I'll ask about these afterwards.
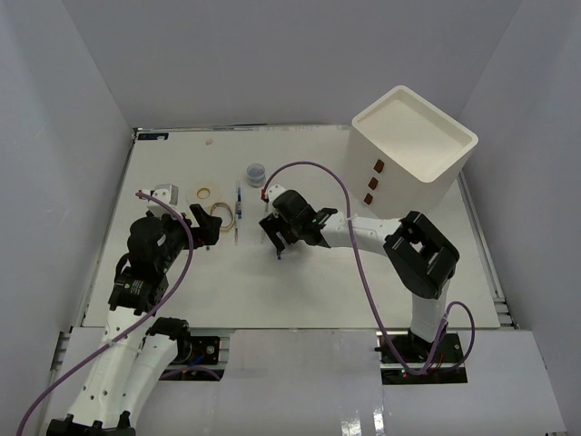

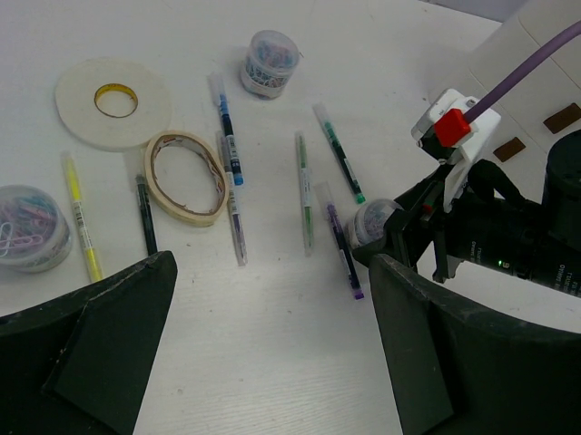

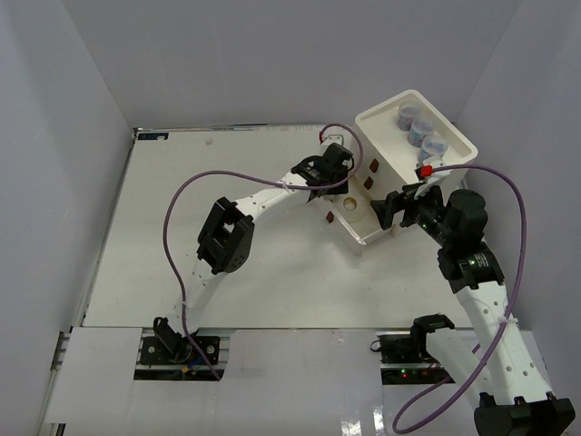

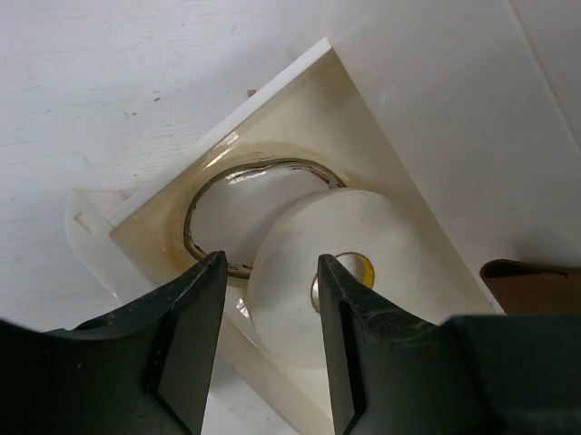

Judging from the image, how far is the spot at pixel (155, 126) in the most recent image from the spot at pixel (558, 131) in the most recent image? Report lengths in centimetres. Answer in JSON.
{"result_cm": 18.5}
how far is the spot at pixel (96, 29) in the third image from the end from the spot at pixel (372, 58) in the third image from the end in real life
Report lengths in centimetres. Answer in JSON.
{"result_cm": 37.3}
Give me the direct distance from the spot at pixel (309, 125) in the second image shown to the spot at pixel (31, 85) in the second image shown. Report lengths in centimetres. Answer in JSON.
{"result_cm": 30.1}
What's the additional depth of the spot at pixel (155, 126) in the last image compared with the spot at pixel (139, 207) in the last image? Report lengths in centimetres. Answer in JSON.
{"result_cm": 6.7}
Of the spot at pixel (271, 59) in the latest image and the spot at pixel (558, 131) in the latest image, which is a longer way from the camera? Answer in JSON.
{"result": "spot at pixel (271, 59) in the latest image"}
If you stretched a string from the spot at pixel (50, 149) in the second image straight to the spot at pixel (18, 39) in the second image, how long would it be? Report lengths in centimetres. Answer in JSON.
{"result_cm": 12.8}
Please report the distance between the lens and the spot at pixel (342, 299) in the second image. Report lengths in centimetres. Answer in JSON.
{"result_cm": 38.9}
